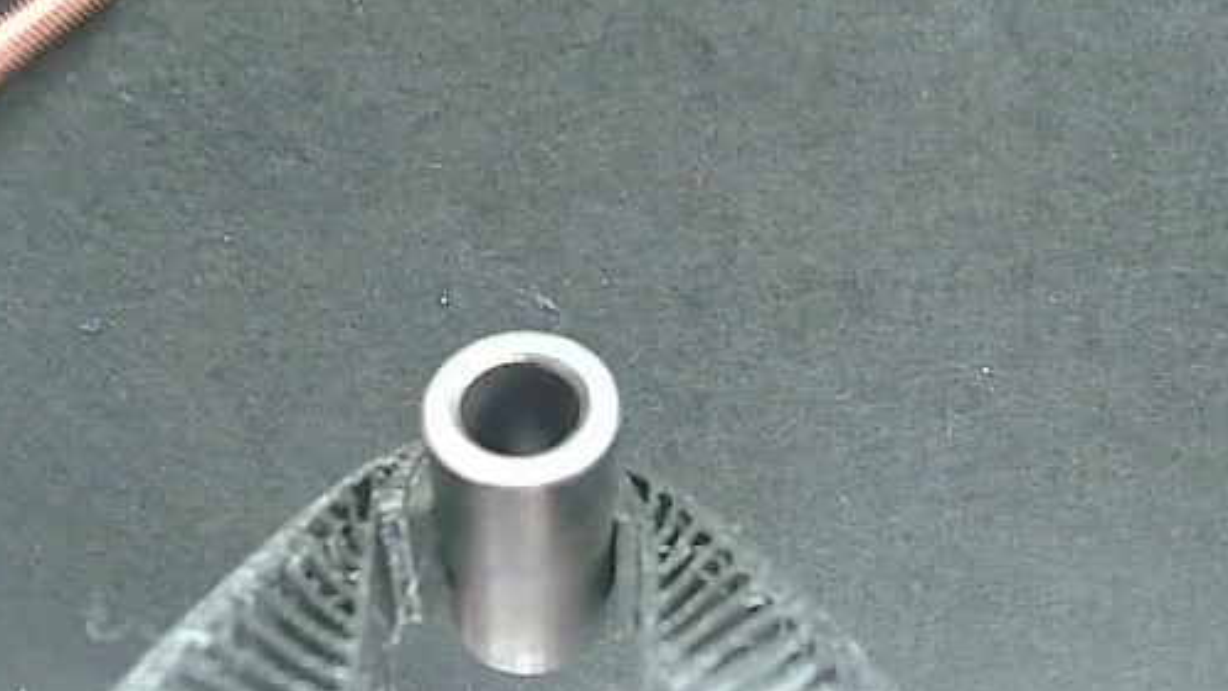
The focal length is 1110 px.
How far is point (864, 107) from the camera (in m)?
0.228
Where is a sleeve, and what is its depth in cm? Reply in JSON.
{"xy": [521, 529], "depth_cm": 11.0}
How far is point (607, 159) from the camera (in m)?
0.225
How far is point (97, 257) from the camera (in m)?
0.220
